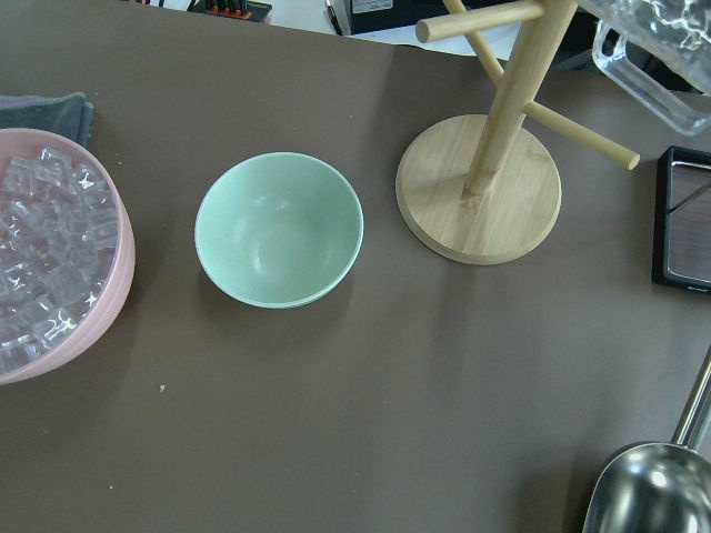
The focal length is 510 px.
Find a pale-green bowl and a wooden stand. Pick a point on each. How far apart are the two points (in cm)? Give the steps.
Pale-green bowl: pixel (280, 219), depth ≈ 45.8 cm
Wooden stand: pixel (478, 183), depth ≈ 44.4 cm
Gap across the image ≈ 17.6 cm
Depth gap = 45.8 - 44.4 = 1.4 cm
Straight-line distance = √(gap across the image² + depth gap²) = √(17.6² + 1.4²) = 17.7 cm
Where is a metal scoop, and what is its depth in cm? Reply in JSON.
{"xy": [652, 489], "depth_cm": 37.2}
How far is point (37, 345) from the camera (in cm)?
35.5
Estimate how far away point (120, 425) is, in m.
0.414
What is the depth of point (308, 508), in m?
0.392
